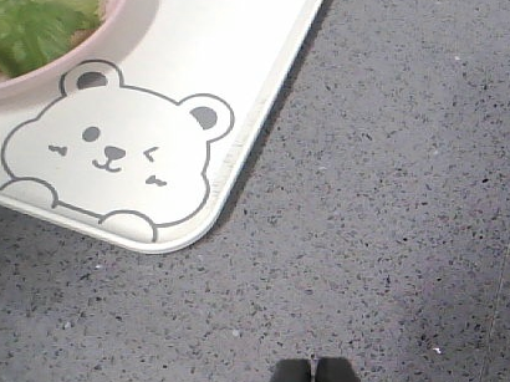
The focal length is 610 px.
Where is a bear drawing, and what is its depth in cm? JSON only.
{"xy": [117, 152], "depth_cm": 33.8}
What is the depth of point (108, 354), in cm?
28.5
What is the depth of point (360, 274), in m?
0.314
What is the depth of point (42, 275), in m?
0.302
